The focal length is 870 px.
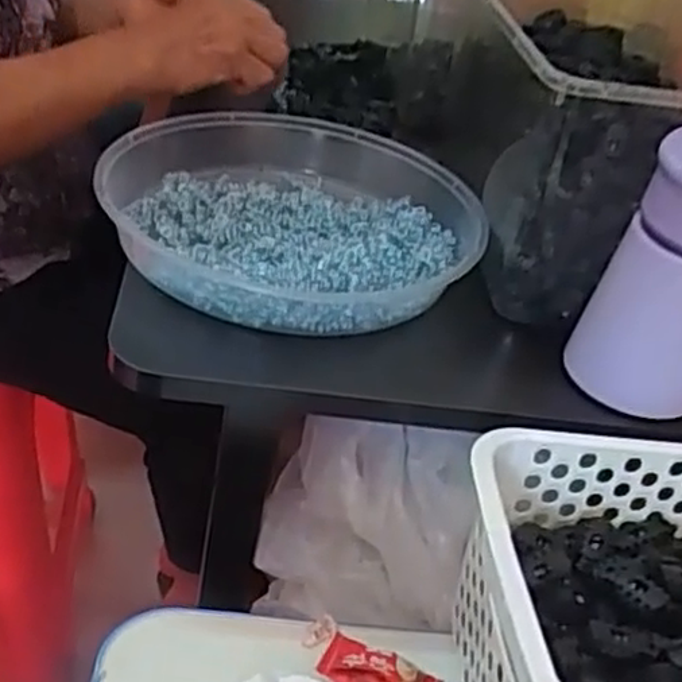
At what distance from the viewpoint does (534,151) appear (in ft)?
1.930

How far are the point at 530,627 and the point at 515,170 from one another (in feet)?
1.116

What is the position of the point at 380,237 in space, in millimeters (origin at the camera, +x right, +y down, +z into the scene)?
(22, -61, 542)

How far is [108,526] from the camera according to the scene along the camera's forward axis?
1.326 metres

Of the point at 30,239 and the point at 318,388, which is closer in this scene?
the point at 318,388

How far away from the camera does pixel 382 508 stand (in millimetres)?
483

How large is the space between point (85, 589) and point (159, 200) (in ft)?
2.906

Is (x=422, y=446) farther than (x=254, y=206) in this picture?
No

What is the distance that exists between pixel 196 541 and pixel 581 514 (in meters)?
0.582

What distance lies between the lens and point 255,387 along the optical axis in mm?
440

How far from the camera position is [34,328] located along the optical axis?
2.829 ft

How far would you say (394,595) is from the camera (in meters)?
0.492

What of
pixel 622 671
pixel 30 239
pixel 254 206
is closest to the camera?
pixel 622 671

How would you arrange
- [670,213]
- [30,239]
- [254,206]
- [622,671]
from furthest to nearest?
[30,239], [254,206], [670,213], [622,671]

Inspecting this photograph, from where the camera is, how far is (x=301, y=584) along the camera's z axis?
0.499 metres

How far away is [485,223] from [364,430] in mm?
157

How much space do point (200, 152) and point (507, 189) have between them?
21.9cm

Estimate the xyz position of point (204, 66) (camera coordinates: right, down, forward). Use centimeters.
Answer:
(-10.8, -21.0, 68.8)

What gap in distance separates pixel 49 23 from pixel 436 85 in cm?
37.3

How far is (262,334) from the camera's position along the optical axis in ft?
1.578

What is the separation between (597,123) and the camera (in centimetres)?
60.1

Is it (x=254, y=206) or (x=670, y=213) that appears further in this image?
(x=254, y=206)

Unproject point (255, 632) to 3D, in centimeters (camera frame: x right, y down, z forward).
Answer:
(-4.4, 14.9, 43.2)
